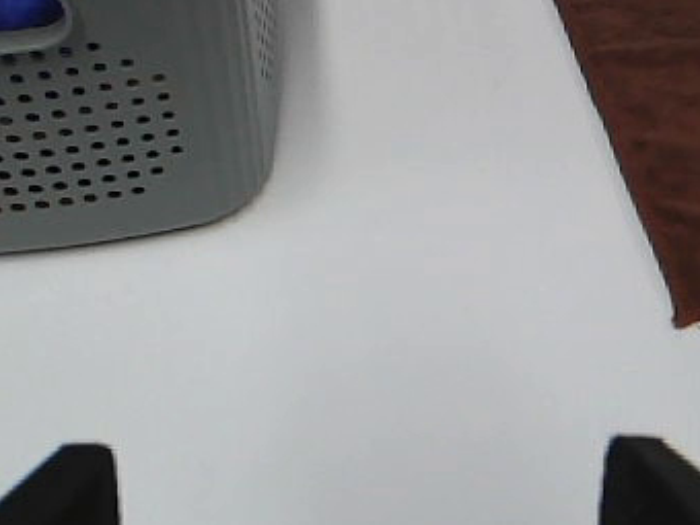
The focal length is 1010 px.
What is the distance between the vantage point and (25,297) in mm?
457

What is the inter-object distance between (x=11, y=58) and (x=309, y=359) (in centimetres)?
16.8

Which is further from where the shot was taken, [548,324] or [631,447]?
[548,324]

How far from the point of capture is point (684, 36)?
547mm

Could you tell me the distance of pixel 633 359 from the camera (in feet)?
1.39

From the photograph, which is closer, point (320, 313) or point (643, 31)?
point (320, 313)

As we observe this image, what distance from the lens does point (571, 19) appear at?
0.56 m

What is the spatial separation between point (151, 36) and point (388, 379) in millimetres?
166

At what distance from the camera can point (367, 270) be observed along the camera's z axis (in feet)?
1.50

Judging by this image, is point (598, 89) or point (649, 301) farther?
point (598, 89)

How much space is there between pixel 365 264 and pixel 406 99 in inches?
4.42

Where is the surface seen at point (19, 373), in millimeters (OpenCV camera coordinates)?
(-140, 47, 432)

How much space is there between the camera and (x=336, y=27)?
568mm

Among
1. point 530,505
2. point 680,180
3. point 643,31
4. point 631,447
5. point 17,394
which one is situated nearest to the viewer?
point 631,447

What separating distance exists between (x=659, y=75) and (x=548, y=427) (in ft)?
0.73

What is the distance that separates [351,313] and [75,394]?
0.12 m

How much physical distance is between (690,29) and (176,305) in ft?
1.03

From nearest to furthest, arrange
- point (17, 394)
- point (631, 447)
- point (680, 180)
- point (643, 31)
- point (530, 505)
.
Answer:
1. point (631, 447)
2. point (530, 505)
3. point (17, 394)
4. point (680, 180)
5. point (643, 31)

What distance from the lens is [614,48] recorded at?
54.4 centimetres

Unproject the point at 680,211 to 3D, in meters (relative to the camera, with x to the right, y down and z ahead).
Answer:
(0.153, -0.024, 0.470)

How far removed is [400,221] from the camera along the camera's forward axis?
477mm

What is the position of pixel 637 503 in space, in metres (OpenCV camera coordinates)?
(0.030, 0.025, 0.106)

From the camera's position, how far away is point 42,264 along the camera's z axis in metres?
0.47
